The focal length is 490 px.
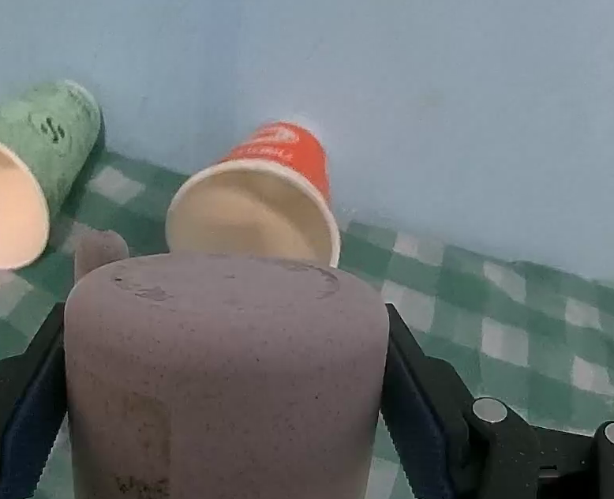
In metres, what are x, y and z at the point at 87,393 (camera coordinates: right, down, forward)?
(-0.037, 0.026, 0.075)

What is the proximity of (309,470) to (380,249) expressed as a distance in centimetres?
25.2

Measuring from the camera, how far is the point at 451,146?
29.8 centimetres

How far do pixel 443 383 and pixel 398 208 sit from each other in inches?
10.02

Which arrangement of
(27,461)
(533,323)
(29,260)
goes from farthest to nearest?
1. (533,323)
2. (29,260)
3. (27,461)

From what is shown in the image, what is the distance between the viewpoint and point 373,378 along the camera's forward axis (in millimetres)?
87

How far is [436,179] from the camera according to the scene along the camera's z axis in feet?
1.032

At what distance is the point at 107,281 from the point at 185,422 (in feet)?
0.106

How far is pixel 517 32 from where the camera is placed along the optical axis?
243 millimetres

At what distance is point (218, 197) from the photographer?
26.3cm

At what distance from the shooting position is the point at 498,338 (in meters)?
0.280

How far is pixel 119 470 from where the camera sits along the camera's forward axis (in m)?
0.071

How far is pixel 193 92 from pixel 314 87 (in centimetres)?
8.2

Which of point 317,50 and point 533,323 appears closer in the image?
point 317,50

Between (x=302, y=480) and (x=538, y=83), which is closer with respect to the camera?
(x=302, y=480)

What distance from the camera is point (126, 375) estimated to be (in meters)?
0.070

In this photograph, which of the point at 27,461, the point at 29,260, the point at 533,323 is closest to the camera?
the point at 27,461

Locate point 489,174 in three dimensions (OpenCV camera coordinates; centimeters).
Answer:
(12.2, -4.6, 30.5)

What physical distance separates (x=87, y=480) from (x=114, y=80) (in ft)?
0.983

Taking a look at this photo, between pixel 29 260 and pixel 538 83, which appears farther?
pixel 538 83

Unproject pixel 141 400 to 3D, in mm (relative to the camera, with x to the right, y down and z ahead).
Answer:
(-24, 24, 69)

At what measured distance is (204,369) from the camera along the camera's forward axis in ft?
0.224

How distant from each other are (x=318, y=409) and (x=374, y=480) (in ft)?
0.499
